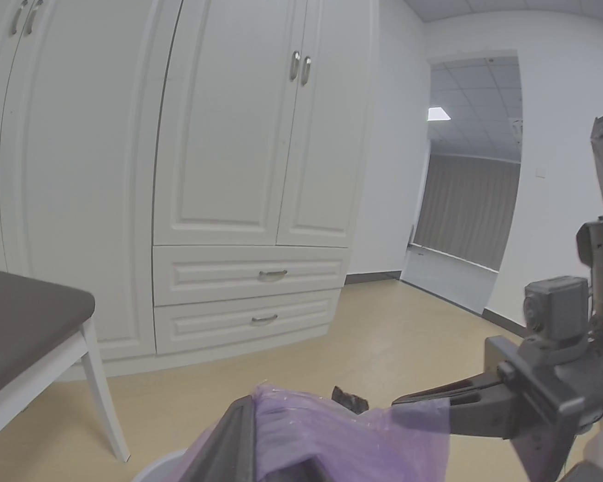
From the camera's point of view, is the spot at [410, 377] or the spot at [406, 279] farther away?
spot at [406, 279]

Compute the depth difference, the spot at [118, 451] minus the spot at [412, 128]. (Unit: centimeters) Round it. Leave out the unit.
-187

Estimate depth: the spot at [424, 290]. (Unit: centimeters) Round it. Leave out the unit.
232

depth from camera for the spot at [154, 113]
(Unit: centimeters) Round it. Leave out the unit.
49

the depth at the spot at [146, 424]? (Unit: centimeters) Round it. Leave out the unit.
42

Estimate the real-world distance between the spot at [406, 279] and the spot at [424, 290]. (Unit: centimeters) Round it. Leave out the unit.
32

